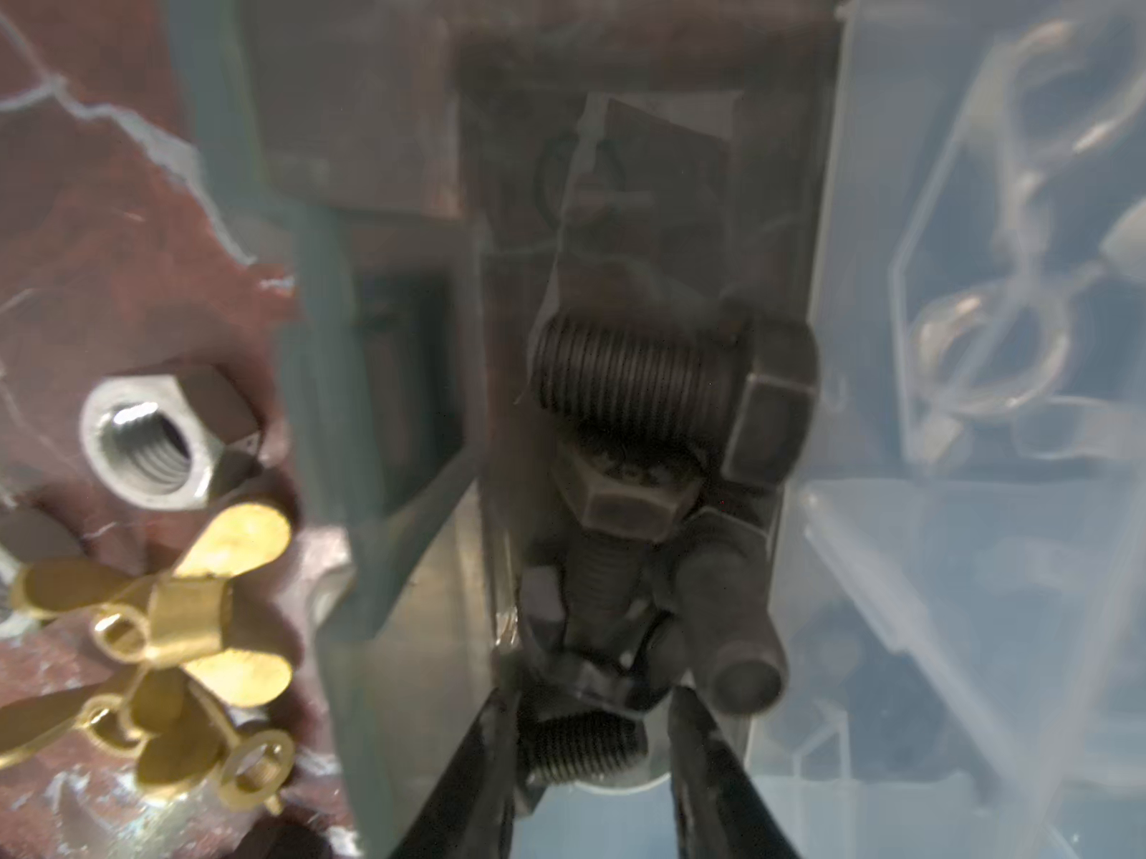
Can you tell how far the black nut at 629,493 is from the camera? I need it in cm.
7.1 cm, roughly.

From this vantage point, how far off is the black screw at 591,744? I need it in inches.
Looks like 3.9 in.

